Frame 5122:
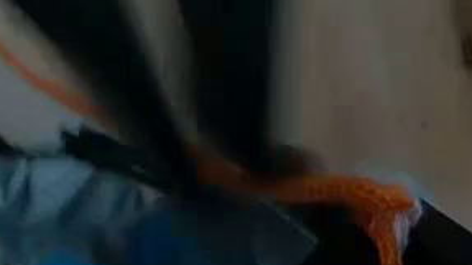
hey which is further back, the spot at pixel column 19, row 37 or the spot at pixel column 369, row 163 The spot at pixel column 19, row 37 is further.
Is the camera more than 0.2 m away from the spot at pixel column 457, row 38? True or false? true
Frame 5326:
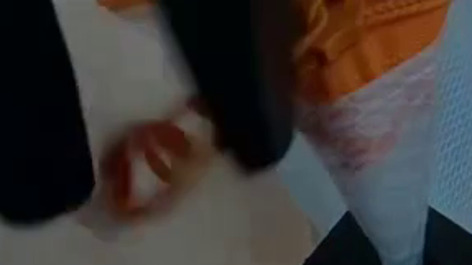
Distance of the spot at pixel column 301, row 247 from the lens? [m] About 0.379 m from the camera.
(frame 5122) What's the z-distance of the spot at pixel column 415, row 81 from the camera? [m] Around 0.329 m.
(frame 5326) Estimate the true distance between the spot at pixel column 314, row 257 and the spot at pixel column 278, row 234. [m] approx 0.314 m
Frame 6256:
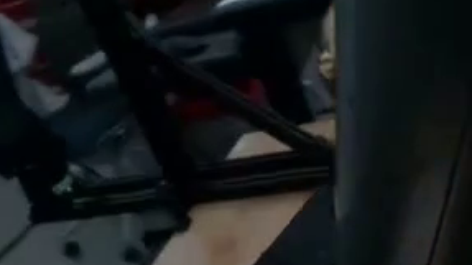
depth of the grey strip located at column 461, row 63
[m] 0.041 m.
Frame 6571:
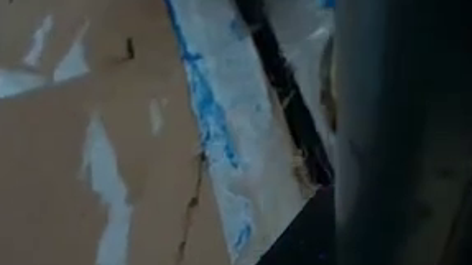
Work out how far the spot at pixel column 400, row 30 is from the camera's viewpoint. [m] It's about 0.042 m away.
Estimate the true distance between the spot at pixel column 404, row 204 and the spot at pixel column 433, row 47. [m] Around 0.020 m, point to point.
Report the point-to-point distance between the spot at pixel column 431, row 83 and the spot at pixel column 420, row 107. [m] Looks like 0.003 m.
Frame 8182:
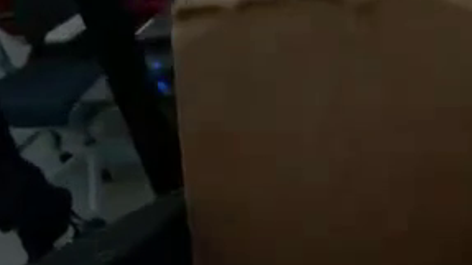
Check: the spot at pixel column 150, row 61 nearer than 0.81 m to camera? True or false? true
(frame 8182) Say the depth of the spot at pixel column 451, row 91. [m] The camera is 0.091 m from the spot at pixel column 451, row 91.
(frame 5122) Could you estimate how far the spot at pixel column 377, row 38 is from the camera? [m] It's roughly 0.337 m from the lens.
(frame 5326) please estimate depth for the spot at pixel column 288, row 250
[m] It's roughly 0.380 m from the lens.
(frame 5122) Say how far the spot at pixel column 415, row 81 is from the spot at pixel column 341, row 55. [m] My estimate is 0.051 m.
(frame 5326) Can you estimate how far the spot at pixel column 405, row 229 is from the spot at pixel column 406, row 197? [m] Roughly 0.005 m in a straight line.
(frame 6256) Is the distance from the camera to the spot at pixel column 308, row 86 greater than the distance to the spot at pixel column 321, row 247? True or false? true
